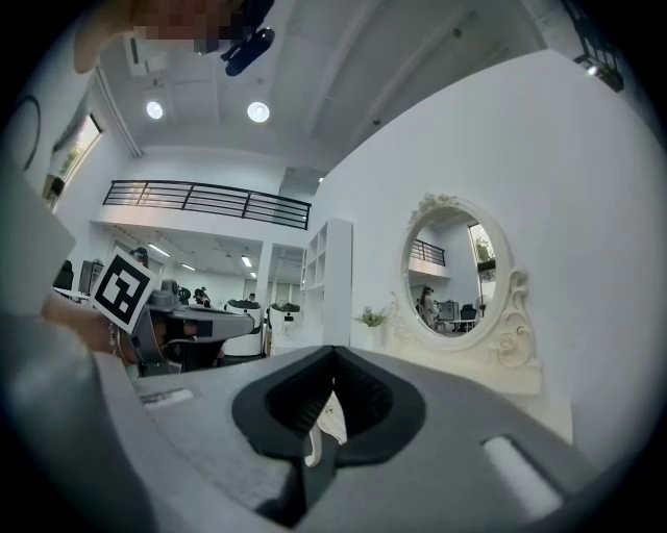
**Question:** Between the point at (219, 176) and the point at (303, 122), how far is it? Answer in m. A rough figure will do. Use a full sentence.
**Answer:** The point at (303, 122) and the point at (219, 176) sit about 2.73 metres from each other.

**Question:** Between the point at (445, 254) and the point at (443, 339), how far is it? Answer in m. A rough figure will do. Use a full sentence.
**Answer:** The point at (443, 339) and the point at (445, 254) sit about 0.38 metres from each other.

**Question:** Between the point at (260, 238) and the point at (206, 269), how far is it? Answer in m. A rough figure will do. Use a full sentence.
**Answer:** The point at (206, 269) and the point at (260, 238) sit about 3.60 metres from each other.

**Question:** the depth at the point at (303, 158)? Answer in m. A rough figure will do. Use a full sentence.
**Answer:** The depth of the point at (303, 158) is 4.11 metres.

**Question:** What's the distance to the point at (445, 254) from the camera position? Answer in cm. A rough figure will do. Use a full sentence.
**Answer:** The camera sees the point at (445, 254) at a depth of 64 centimetres.

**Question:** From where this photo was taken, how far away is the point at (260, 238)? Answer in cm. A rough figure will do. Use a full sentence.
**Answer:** The distance from the camera to the point at (260, 238) is 324 centimetres.

